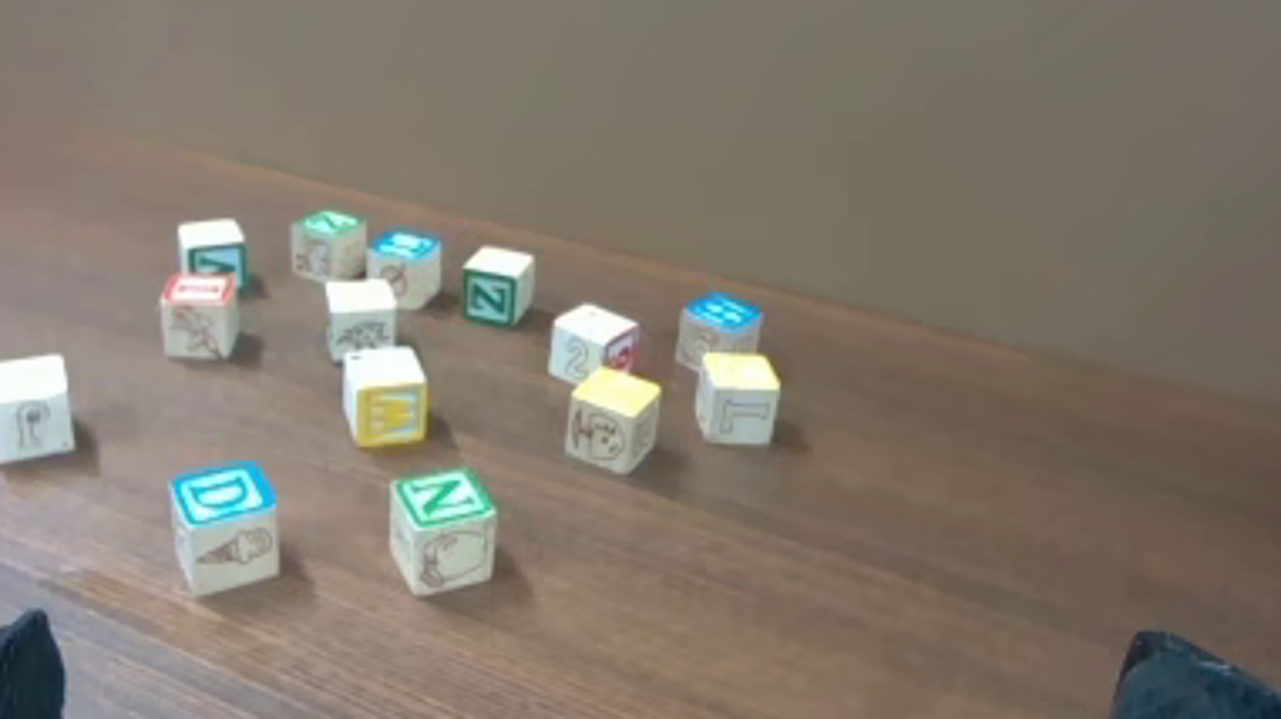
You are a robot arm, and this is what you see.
Query: Ignore everything else; how wide is the pale block at <220, 498>?
A. 6 centimetres B. 3 centimetres
Result: B. 3 centimetres
Query: Estimate, in the real 3D scene, the distance from the pale block at <220, 498> to the pale numbered cube at <18, 384>.
A. 6 centimetres B. 12 centimetres C. 3 centimetres D. 24 centimetres
Result: B. 12 centimetres
